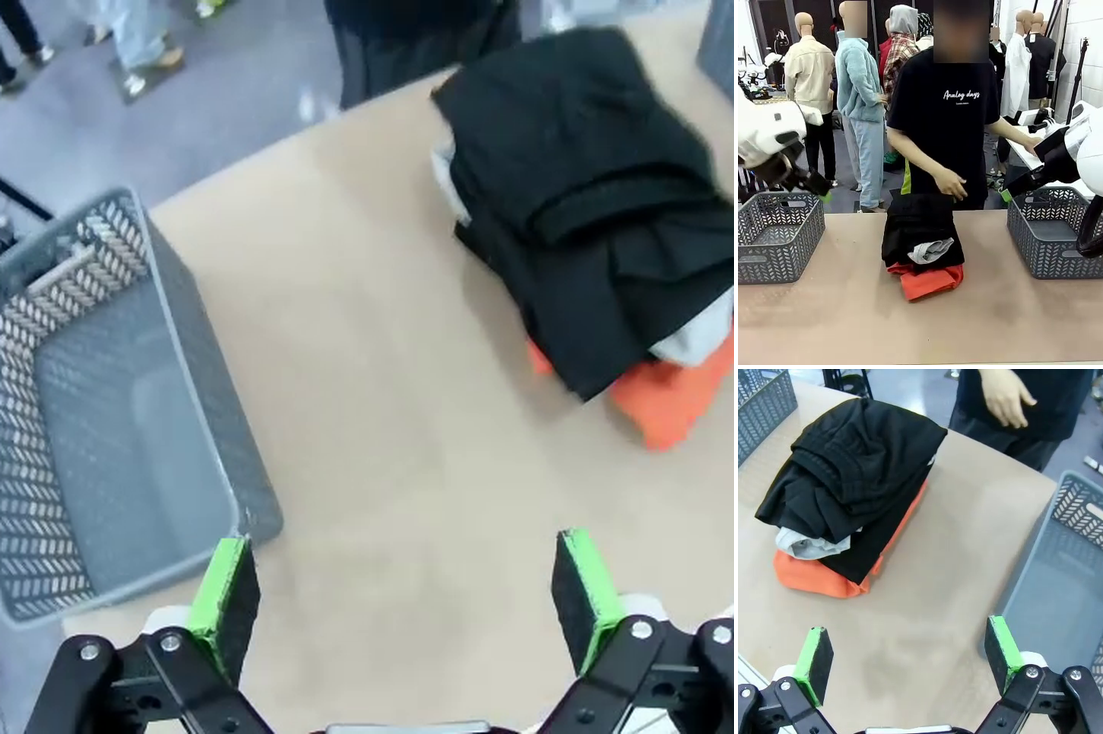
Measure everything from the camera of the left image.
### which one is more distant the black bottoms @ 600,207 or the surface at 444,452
the surface at 444,452

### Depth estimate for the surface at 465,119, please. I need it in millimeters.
353 millimeters

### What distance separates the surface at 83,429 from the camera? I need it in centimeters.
48.7 centimeters

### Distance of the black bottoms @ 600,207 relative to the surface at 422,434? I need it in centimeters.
22.3 centimeters

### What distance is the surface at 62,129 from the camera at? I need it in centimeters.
187.0 centimeters

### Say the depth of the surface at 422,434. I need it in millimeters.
441 millimeters

